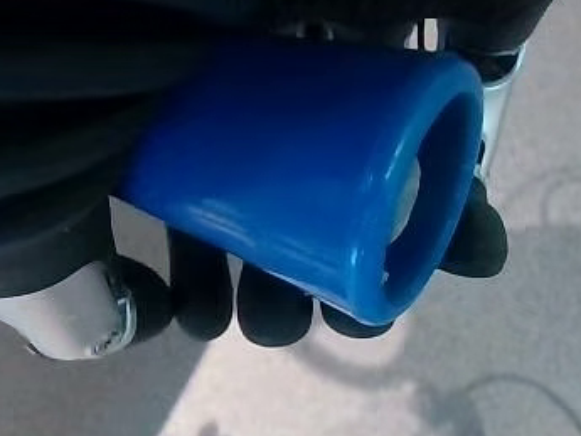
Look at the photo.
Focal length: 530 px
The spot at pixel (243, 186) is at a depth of 7.0 cm.
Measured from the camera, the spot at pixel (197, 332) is 12.5 cm away.
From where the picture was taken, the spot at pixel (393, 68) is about 6.9 cm away.
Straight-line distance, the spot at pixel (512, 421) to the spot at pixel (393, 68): 33.4 cm.
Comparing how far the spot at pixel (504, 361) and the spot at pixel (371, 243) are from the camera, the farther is the spot at pixel (504, 361).
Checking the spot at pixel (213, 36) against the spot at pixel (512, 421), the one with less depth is the spot at pixel (213, 36).
